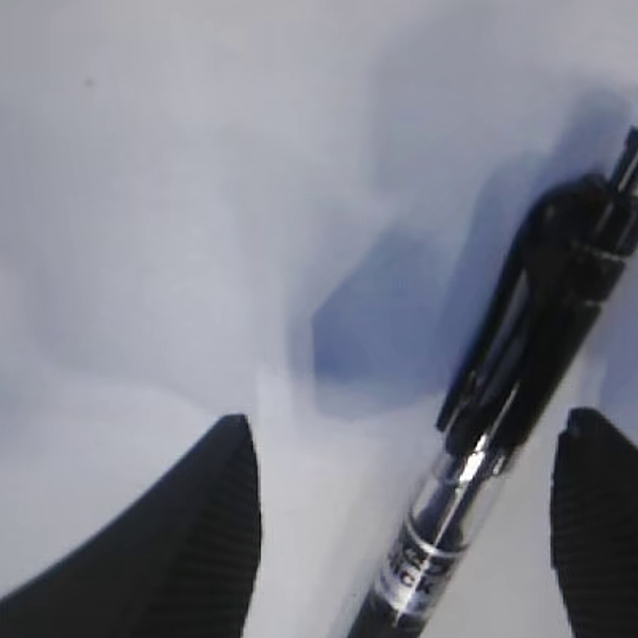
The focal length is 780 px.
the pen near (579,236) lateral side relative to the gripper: Right.
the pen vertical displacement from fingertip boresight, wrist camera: Up 3.2 cm.
